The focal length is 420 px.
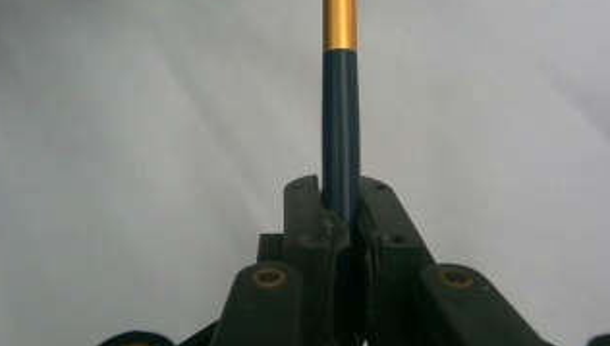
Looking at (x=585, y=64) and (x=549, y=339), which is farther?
(x=585, y=64)

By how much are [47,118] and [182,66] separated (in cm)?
6.3

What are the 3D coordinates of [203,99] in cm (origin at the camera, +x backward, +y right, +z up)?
(-18.9, -4.6, 3.3)

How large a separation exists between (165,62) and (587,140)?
19.5cm

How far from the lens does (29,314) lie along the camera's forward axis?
14.4 cm

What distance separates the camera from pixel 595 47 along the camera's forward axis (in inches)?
8.46

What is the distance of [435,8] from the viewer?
0.221 meters

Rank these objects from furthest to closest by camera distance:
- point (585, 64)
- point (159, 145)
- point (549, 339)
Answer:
1. point (585, 64)
2. point (159, 145)
3. point (549, 339)

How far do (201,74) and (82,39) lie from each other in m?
0.062

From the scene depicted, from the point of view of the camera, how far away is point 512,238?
166mm

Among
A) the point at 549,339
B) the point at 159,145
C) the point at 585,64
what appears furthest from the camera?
the point at 585,64

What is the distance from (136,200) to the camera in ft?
0.544

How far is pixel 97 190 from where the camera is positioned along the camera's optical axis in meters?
0.167

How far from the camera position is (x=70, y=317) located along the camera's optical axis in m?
0.144

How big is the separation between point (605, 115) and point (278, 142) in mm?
150

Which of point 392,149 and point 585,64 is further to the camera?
point 585,64

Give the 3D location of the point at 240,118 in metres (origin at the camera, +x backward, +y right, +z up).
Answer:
(-0.186, -0.029, 0.024)

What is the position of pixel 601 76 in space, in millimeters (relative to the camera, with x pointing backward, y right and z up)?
(-206, 142, 46)

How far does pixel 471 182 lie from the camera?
0.580ft

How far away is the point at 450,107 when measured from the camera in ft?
0.636

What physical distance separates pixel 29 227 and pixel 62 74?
2.92 inches

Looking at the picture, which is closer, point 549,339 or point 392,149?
point 549,339

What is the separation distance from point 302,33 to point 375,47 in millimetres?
36
